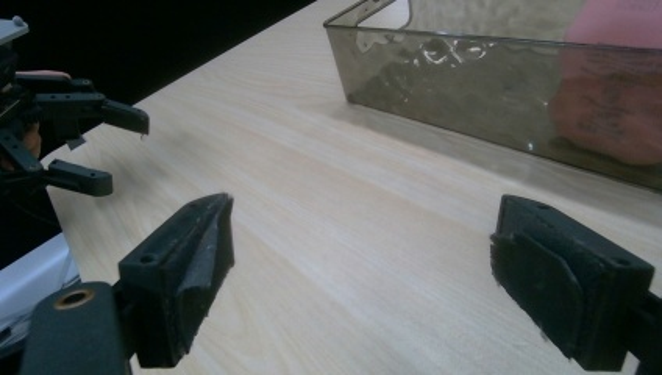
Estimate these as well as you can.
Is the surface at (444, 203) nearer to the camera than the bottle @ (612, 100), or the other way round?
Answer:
The bottle @ (612, 100).
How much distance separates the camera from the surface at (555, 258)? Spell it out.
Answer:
Seven centimetres.
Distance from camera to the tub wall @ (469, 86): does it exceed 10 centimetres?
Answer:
Yes.
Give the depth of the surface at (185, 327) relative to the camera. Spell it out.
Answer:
Seven centimetres.
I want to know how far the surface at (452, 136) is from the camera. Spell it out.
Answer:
Twenty-six centimetres.
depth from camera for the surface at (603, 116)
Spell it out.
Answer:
Seventeen centimetres.
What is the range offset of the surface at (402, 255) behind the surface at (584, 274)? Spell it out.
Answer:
Thirteen centimetres.
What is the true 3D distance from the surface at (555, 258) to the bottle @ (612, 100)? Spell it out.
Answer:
Fourteen centimetres.
